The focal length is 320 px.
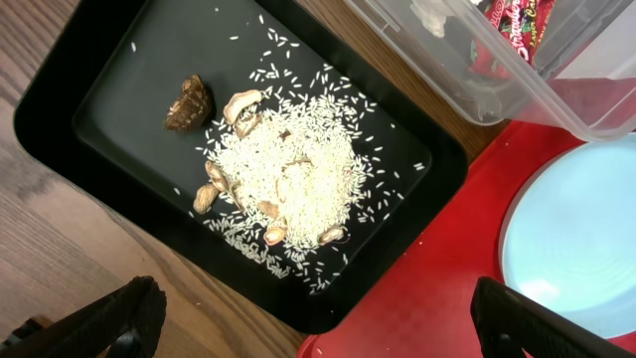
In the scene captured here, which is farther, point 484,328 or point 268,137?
point 268,137

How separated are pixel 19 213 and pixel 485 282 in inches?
13.30

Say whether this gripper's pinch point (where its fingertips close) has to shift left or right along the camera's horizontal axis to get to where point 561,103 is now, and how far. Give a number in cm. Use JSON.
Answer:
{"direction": "right", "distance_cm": 12.0}

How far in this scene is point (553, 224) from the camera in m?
0.280

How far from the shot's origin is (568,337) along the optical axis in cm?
6.0

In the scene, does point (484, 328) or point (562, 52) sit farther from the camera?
point (562, 52)

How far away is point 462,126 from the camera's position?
26.3 cm

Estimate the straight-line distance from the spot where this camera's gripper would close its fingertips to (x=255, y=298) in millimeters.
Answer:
173

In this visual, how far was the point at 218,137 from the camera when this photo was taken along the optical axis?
0.829ft

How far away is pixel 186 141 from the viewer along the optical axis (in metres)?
0.253

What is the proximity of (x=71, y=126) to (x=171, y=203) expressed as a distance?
0.311ft

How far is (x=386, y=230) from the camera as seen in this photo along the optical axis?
0.272 metres

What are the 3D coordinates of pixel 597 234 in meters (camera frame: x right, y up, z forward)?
(0.248, -0.048, 0.284)

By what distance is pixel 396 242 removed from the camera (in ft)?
0.838

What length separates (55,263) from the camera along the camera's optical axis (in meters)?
0.272

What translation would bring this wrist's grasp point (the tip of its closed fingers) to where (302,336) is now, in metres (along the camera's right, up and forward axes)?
(-0.014, -0.112, 0.205)

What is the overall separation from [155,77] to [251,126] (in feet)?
0.267

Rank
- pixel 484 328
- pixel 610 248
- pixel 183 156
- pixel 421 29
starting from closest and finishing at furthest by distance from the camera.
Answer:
pixel 484 328, pixel 421 29, pixel 183 156, pixel 610 248

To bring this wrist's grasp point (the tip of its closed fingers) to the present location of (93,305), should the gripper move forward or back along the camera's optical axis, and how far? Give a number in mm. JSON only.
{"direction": "back", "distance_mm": 23}

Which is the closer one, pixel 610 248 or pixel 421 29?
pixel 421 29

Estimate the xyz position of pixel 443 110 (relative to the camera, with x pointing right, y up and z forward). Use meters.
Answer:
(0.101, 0.056, 0.259)

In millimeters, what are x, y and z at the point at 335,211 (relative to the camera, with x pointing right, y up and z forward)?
(14, -26, 268)

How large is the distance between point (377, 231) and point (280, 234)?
8.2 cm

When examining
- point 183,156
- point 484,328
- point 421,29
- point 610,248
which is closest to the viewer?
point 484,328

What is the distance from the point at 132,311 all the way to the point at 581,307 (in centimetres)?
37.9

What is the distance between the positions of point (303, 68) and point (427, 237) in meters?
0.175

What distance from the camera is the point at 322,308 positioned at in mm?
277
